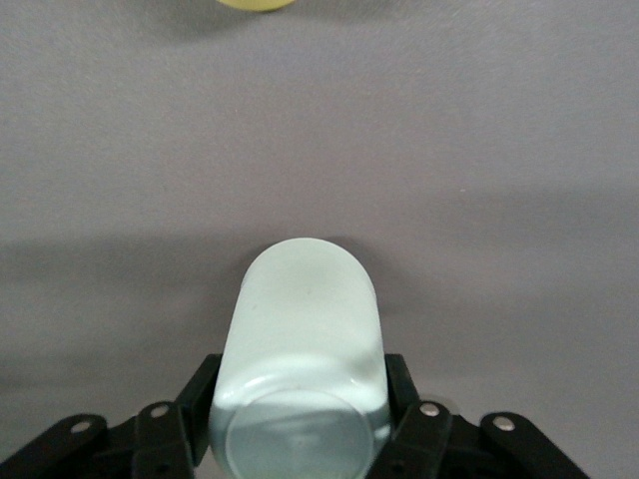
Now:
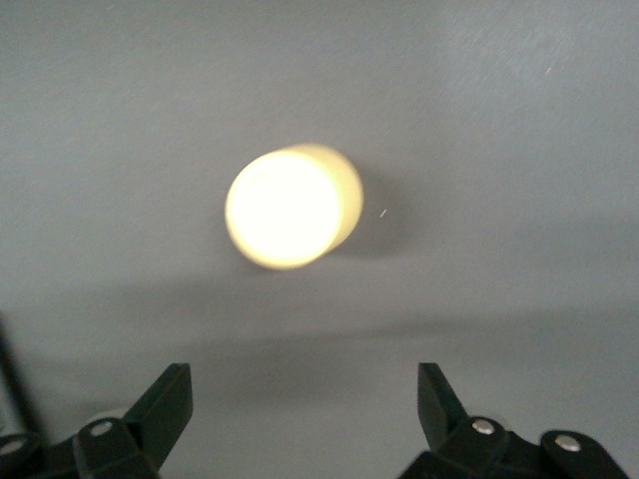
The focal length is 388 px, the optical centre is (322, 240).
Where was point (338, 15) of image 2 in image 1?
out of view
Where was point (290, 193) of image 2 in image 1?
out of view
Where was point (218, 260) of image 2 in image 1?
[117, 15]
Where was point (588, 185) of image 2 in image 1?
out of view
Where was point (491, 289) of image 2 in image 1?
[522, 81]
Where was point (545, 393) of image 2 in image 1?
[572, 235]
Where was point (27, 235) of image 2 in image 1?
out of view
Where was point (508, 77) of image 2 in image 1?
out of view
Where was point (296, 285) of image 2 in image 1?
[242, 63]
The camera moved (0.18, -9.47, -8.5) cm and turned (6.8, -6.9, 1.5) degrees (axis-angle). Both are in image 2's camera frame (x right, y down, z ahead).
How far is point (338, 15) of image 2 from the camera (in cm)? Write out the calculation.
In image 1: out of view, so can't triangulate
Depth ~ 24.8 cm
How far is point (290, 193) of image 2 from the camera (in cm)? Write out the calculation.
In image 1: out of view, so can't triangulate
Depth ~ 18.5 cm
